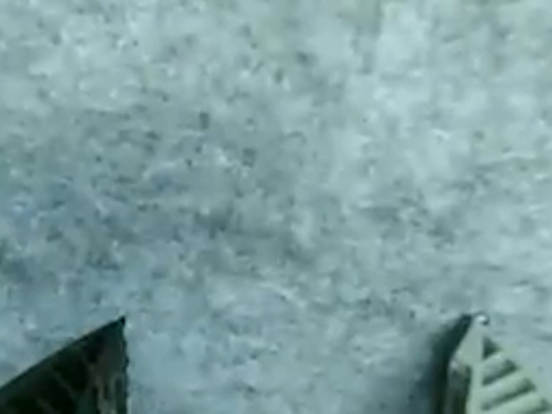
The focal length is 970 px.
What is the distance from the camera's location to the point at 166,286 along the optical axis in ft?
0.374

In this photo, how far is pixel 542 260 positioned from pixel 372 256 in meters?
0.020

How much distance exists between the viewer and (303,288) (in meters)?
0.115

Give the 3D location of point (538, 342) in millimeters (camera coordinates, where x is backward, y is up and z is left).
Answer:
(-120, -16, -31)

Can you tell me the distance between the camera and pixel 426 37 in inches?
4.18

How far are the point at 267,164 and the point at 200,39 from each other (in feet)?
0.052

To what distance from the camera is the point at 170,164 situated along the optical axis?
0.109m

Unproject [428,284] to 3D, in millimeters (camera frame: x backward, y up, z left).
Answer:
(-116, -9, -18)

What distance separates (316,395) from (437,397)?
15mm

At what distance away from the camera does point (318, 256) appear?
0.114m

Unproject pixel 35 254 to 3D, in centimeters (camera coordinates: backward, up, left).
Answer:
(-11.1, -0.6, 2.8)

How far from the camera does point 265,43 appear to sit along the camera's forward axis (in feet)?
0.345

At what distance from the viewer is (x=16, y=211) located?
109mm

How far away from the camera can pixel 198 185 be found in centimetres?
11.0

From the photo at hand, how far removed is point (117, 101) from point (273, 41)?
18 mm

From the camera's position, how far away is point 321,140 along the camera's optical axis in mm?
109

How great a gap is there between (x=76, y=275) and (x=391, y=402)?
4.2 centimetres
